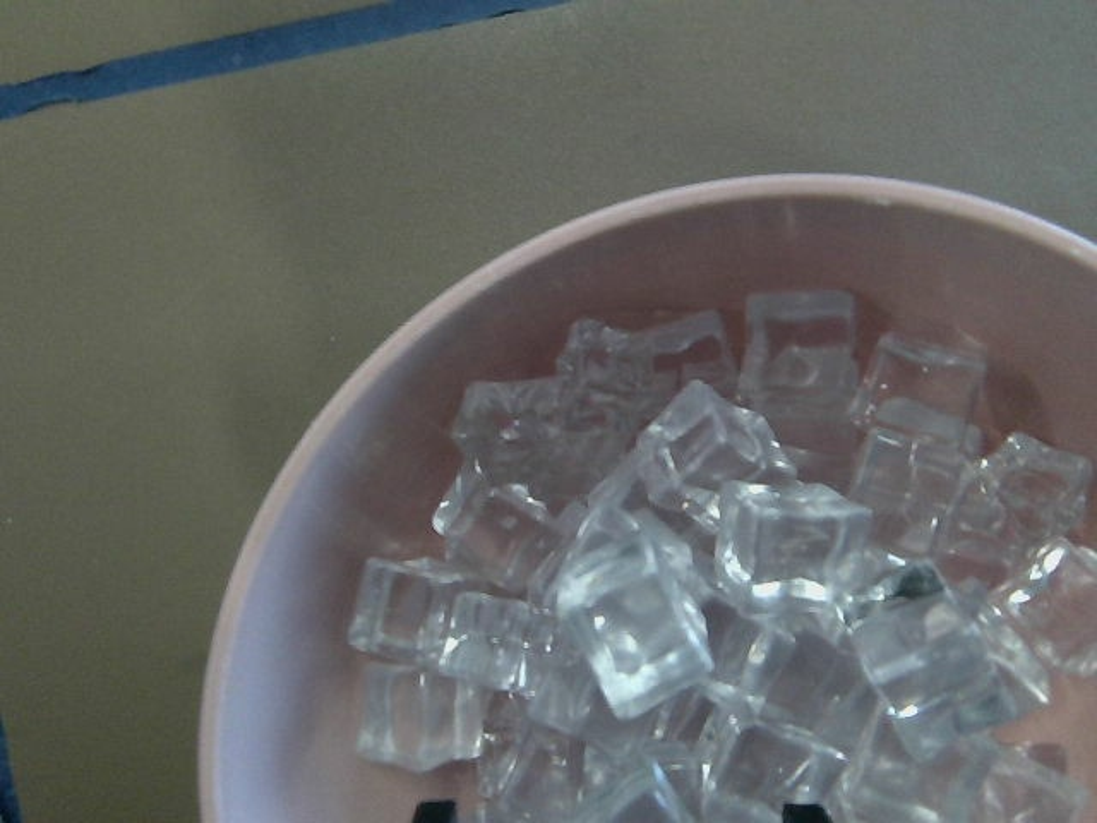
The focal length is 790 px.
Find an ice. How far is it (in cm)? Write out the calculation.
Location: (420, 715)
Endpoints: (362, 712), (483, 726)
Size in pixels = √((483 - 362)² + (726 - 712)²) = 122 px
Physical size ≈ 2.8 cm
Depth = focal length × physical size / size in pixels = 790 × 2.8 / 122 = 18.1 cm
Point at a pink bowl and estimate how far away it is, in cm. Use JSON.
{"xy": [923, 252], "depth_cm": 14.1}
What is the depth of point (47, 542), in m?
0.238
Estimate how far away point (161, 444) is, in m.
0.235
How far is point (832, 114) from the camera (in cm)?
22.2
